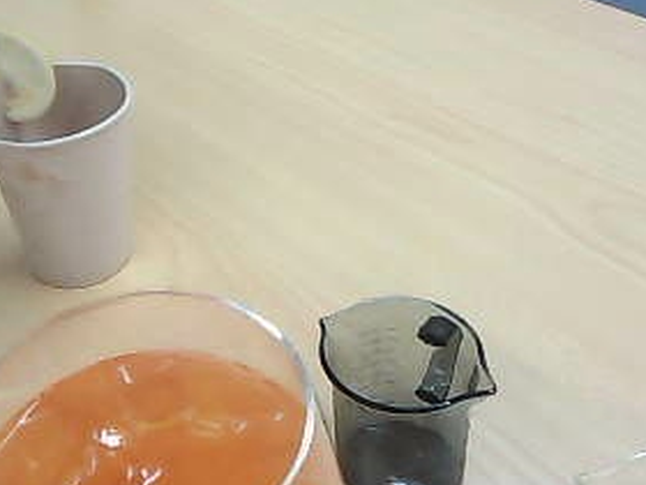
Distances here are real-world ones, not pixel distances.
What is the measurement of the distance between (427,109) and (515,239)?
127mm

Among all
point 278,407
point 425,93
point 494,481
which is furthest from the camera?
point 425,93

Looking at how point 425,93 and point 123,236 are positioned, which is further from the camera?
point 425,93

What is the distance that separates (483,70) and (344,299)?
0.744 feet

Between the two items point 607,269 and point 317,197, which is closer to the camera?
point 607,269

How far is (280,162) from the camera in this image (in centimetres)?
59.7

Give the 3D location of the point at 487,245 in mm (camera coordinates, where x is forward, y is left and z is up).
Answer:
(537, -81, -1)

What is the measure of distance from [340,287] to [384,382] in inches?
3.39

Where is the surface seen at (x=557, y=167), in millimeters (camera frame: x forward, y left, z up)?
(586, -125, 41)

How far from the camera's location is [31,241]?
0.500 meters

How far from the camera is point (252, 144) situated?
24.10 inches

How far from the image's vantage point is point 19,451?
0.663 ft

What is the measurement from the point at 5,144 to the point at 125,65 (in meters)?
0.249

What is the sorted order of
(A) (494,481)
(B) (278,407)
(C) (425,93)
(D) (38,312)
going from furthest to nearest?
1. (C) (425,93)
2. (D) (38,312)
3. (A) (494,481)
4. (B) (278,407)

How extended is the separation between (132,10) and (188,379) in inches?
22.80

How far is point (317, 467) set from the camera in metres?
0.197

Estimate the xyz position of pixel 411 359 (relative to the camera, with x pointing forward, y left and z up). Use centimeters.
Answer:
(43.4, -3.5, -4.6)

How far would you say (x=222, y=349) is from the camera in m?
0.218

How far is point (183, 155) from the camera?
60.3 centimetres

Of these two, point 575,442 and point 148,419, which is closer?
point 148,419

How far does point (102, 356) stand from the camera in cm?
21.9

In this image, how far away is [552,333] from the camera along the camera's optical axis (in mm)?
489

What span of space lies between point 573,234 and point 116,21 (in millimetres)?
370
